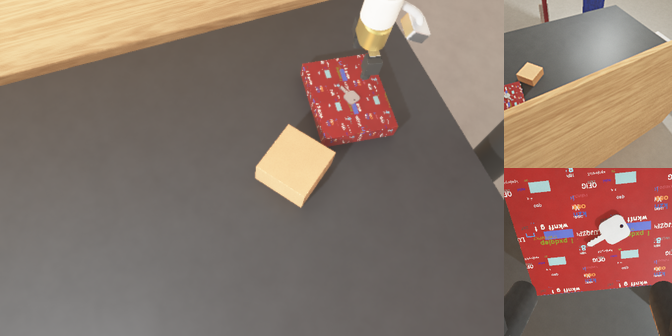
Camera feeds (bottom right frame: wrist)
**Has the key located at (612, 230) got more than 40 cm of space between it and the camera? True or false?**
False

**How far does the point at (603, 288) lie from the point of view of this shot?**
The depth is 23.0 cm.

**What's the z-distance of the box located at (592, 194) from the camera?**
That's 17.6 cm.

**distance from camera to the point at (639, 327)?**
About 31.2 cm from the camera.

